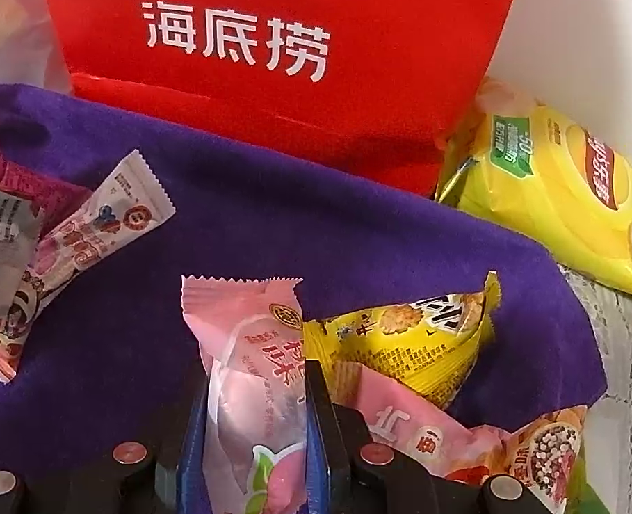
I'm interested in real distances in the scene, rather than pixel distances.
As the crow flies, point (363,442) to point (133,313) is 13.7 centimetres.
As the crow flies, point (136,304) to point (224,123) is 10.3 centimetres.
As the crow flies, point (452,7) to point (163,19) is 13.0 centimetres.
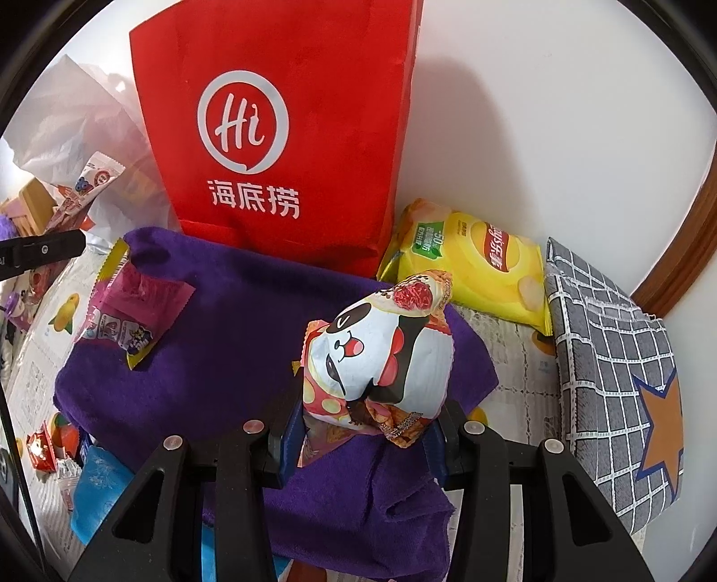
As the crow flies, point (296,222) to point (494,345) is 20.4 centimetres.
As the crow flies, point (482,392) to point (371,327) is 15.1 centimetres.
As the crow flies, point (337,457) to point (365,353) is 12.8 centimetres.
